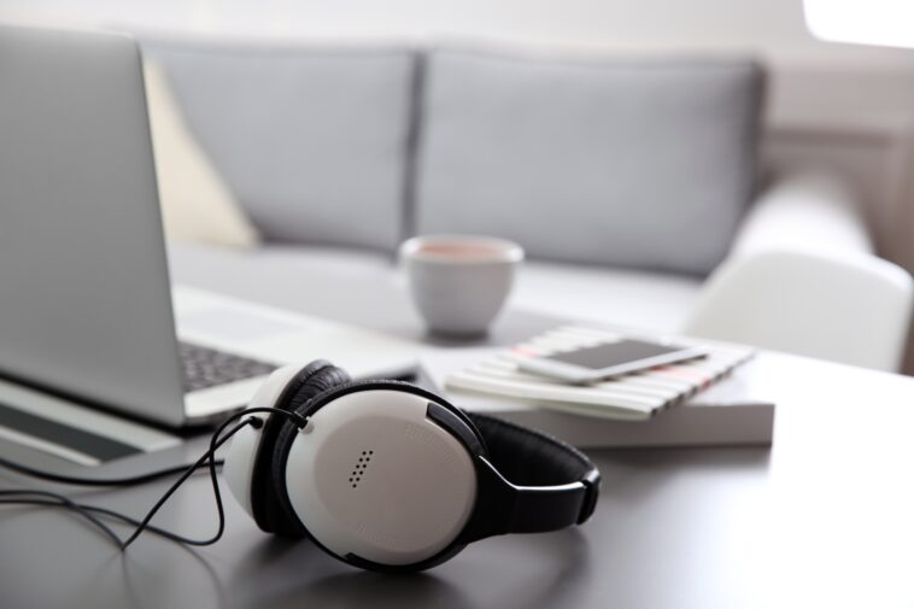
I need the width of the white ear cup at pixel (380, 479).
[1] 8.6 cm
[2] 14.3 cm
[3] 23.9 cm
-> 1
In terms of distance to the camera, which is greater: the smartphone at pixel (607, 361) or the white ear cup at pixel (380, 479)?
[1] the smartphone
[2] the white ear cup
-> 1
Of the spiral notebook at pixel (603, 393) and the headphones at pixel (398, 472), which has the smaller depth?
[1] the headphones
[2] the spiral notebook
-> 1
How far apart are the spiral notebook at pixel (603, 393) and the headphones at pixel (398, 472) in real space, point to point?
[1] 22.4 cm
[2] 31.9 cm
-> 1
